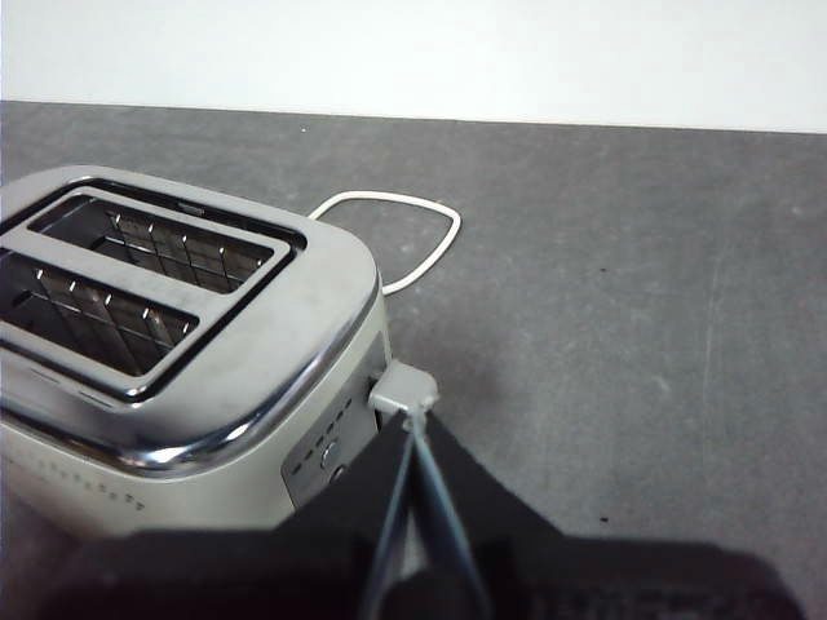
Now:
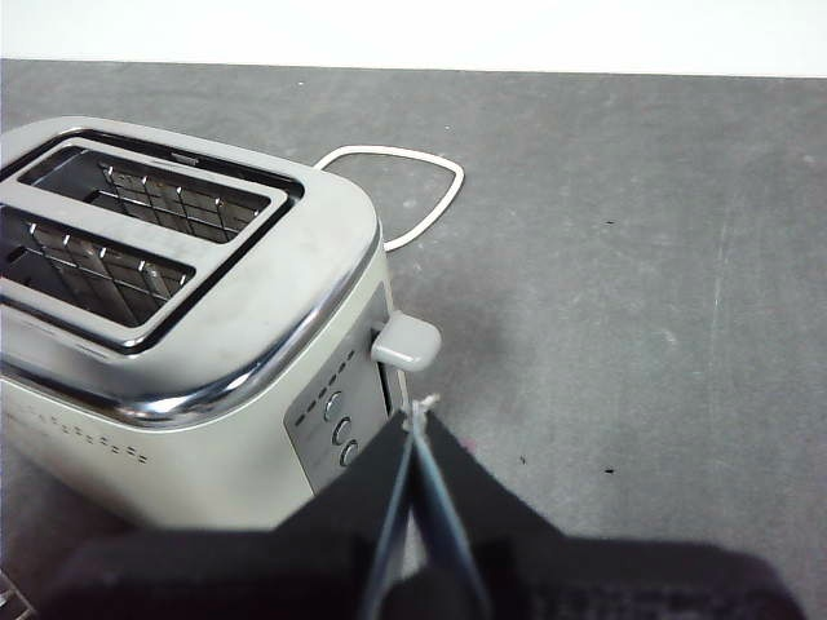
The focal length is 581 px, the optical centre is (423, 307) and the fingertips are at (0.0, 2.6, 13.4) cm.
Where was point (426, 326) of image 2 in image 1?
[422, 374]
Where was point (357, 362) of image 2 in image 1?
[354, 410]
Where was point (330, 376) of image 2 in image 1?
[328, 424]
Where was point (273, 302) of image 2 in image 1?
[274, 353]
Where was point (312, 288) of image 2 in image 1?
[312, 339]
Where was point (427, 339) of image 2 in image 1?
[423, 386]
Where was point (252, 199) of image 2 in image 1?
[255, 249]
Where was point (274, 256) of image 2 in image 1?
[276, 307]
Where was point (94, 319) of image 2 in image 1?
[97, 367]
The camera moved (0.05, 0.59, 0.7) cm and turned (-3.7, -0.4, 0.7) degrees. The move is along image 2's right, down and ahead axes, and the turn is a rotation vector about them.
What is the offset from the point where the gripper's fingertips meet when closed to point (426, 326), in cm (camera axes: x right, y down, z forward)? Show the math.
Same point in image 1: (422, 374)
Lens distortion: small, but the shift is too small to rely on once the turn is undone
Estimated depth: about 28.5 cm
Right of the camera = (x - centre x) * depth / focal length = (426 - 423) * 28.5 / 581 = 0.1 cm
Down from the camera = (y - centre y) * depth / focal length = (326 - 307) * 28.5 / 581 = 0.9 cm
From the fingertips = (right, down, depth) - fingertips = (0.1, 0.9, 28.5) - (0.0, 2.6, 13.4) = (0.1, -1.7, 15.1) cm
Between the fingers? no
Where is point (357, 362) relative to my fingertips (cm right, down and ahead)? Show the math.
Same point in image 1: (354, 410)
Lens distortion: small, but the shift is too small to rely on once the turn is undone
Estimated depth: about 27.1 cm
Right of the camera = (x - centre x) * depth / focal length = (357 - 423) * 27.1 / 581 = -3.1 cm
Down from the camera = (y - centre y) * depth / focal length = (362 - 307) * 27.1 / 581 = 2.6 cm
From the fingertips = (right, down, depth) - fingertips = (-3.1, 2.6, 27.1) - (0.0, 2.6, 13.4) = (-3.1, 0.0, 13.7) cm
Between the fingers? no
